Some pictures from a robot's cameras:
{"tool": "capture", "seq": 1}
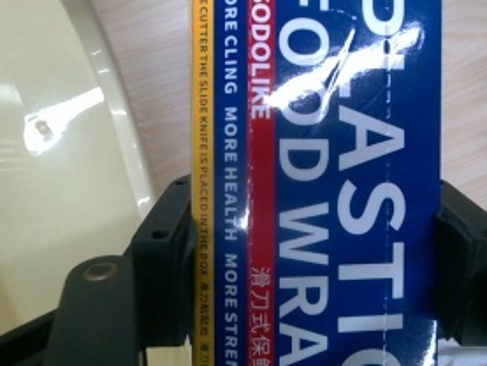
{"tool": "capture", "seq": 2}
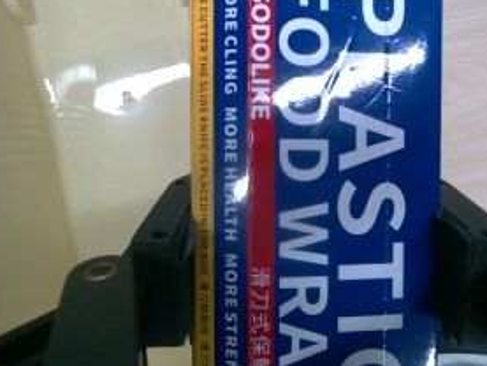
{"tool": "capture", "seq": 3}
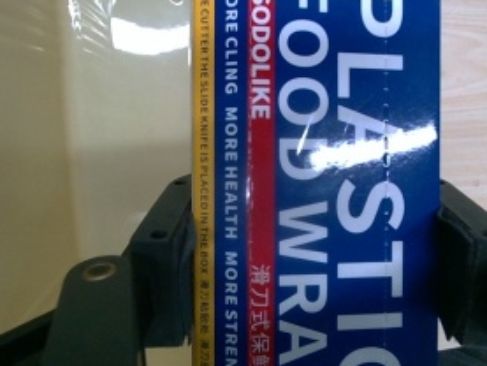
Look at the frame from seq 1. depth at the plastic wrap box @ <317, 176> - 81mm
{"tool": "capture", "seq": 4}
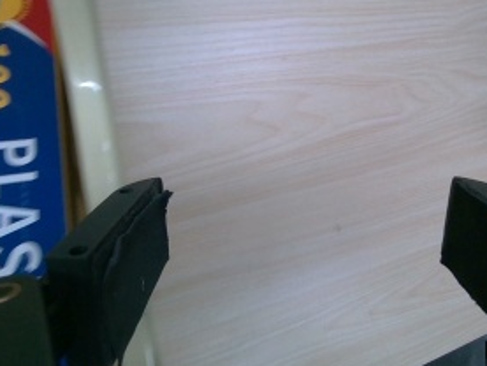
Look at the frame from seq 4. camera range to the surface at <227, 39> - 268mm
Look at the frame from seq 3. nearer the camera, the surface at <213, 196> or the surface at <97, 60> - the surface at <213, 196>
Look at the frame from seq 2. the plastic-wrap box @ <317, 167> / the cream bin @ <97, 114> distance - 303mm
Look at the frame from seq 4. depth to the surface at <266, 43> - 276mm
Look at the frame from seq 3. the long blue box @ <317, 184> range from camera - 80mm
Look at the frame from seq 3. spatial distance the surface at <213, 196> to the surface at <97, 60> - 198mm
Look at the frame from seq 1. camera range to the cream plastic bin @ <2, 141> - 316mm
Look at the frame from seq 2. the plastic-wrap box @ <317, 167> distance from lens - 81mm
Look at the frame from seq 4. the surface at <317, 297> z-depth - 307mm
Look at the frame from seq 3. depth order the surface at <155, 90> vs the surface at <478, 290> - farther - the surface at <155, 90>
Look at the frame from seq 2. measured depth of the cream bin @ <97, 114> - 342mm
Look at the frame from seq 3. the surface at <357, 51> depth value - 80mm
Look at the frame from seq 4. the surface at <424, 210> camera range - 331mm
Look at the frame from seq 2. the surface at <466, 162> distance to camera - 385mm
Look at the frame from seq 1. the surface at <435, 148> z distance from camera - 82mm
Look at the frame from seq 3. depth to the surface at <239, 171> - 80mm
